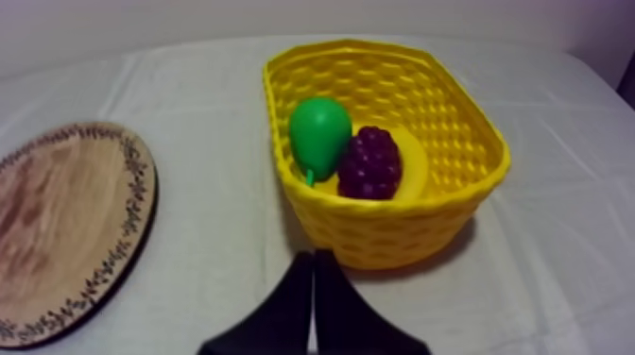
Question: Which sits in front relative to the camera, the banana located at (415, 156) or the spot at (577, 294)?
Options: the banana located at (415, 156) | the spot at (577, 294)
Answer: the spot at (577, 294)

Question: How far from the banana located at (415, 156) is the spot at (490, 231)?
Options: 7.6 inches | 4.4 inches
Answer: 4.4 inches

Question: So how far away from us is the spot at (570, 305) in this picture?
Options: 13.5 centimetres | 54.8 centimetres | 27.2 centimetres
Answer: 27.2 centimetres

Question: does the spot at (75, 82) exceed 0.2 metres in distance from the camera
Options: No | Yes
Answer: Yes

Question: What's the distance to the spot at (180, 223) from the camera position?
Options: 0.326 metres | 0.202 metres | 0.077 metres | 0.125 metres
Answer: 0.326 metres

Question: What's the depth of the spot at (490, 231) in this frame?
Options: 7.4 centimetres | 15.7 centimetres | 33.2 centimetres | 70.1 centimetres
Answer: 33.2 centimetres

